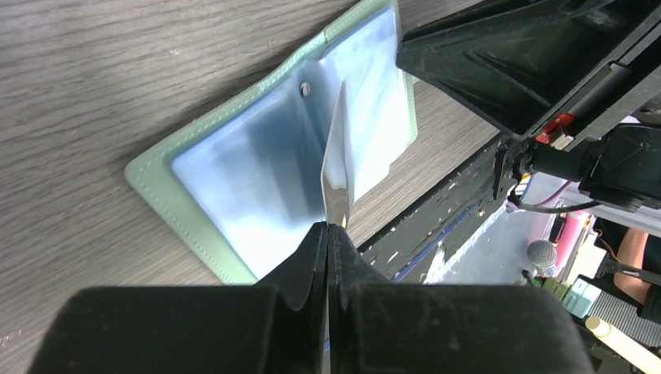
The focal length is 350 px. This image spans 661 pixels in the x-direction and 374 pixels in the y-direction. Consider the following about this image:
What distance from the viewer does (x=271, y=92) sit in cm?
15.1

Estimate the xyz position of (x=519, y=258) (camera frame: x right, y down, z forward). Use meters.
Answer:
(0.356, 0.134, 0.654)

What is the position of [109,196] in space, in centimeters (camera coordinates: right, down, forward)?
(-7.9, 0.3, 12.4)

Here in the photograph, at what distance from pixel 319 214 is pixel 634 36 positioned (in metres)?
0.157

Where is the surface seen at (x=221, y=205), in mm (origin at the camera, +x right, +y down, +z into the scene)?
(-47, 8, 152)

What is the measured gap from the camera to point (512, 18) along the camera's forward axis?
0.508 ft

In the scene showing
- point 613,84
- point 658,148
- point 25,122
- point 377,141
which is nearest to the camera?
point 25,122

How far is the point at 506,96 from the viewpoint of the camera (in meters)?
0.178

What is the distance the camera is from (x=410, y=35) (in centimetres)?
19.1

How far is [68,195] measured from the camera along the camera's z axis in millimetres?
115

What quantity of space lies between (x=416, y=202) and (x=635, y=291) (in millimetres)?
1370

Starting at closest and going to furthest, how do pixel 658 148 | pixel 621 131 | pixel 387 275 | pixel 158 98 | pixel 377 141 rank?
pixel 158 98 → pixel 377 141 → pixel 387 275 → pixel 658 148 → pixel 621 131

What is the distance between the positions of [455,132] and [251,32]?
0.681ft

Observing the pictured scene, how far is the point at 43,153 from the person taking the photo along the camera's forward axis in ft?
0.348

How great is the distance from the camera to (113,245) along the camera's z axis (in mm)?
130

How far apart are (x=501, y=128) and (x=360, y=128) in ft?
0.241

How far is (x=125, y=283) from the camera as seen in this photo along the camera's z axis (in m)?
0.139

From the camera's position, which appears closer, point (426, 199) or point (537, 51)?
point (537, 51)

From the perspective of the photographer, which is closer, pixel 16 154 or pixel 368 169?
pixel 16 154

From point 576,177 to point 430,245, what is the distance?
0.211 meters

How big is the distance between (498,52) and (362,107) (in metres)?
0.070

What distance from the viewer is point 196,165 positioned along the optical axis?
138 millimetres

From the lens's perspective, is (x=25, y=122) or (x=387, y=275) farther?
(x=387, y=275)
